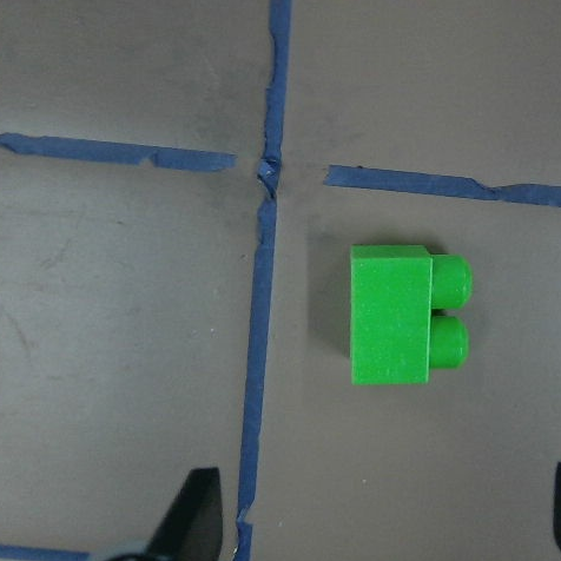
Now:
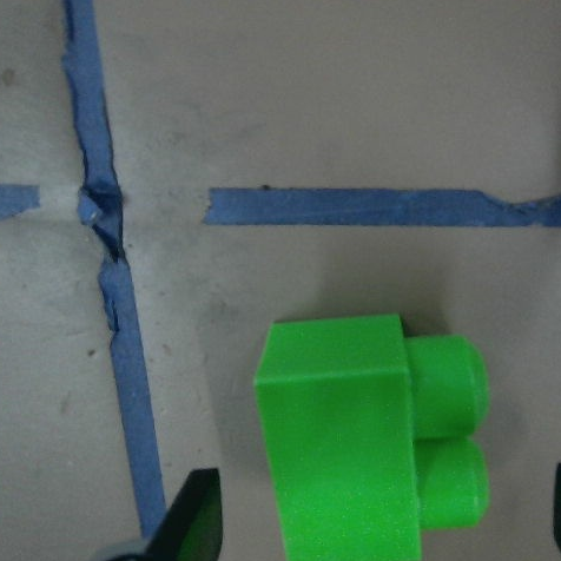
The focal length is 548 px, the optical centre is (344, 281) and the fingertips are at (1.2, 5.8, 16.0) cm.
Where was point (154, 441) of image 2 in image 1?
[268, 318]
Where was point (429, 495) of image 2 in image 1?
[434, 346]
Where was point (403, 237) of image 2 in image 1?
[430, 201]
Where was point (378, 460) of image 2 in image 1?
[411, 314]
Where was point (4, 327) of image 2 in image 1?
[197, 235]
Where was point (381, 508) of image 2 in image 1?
[409, 345]
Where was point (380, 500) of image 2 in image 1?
[409, 340]
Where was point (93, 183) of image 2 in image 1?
[268, 156]
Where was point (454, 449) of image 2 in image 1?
[450, 321]
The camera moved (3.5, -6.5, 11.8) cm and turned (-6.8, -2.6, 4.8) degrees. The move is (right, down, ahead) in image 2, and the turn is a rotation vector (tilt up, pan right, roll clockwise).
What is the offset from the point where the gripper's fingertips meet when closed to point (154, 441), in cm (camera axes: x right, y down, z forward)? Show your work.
Same point in image 1: (268, 318)
Lens distortion: small
Corrected for the turn = (268, 318) rotated by (6.8, 2.6, -4.8) degrees = (294, 258)
Disparity in y = 258 - 441 = -183 px
Pixels from centre = 258 - 281 = -23 px
Depth = (focal length * move down - pixels from centre * move ahead) / disparity = (548 * (-6.5) - (-23) * 11.8) / (-183) = (-3562 - (-271.4)) / (-183) = -3290.6 / (-183) = 18.0 cm
Right of the camera = (x - centre x) * depth / focal length = (154 - 344) * 18.0 / 548 = -6.2 cm
Down from the camera = (y - centre y) * depth / focal length = (441 - 281) * 18.0 / 548 = 5.3 cm
From the fingertips = (right, down, depth) - fingertips = (-6.2, 5.3, 18.0) - (1.2, 5.8, 16.0) = (-7.4, -0.5, 2.0) cm
Between the fingers? no
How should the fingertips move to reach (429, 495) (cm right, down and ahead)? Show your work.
Same point in image 1: (434, 346)
Lens distortion: small
Corrected for the turn = (434, 346) rotated by (6.8, 2.6, -4.8) degrees = (462, 272)
Disparity in y = 272 - 495 = -223 px
Pixels from centre = 272 - 281 = -9 px
Depth = (focal length * move down - pixels from centre * move ahead) / disparity = (548 * (-6.5) - (-9) * 11.8) / (-223) = (-3562 - (-106.2)) / (-223) = -3455.8 / (-223) = 15.5 cm
Right of the camera = (x - centre x) * depth / focal length = (429 - 344) * 15.5 / 548 = 2.4 cm
Down from the camera = (y - centre y) * depth / focal length = (495 - 281) * 15.5 / 548 = 6.1 cm
From the fingertips = (right, down, depth) - fingertips = (2.4, 6.1, 15.5) - (1.2, 5.8, 16.0) = (1.2, 0.3, -0.5) cm
Between the fingers? yes
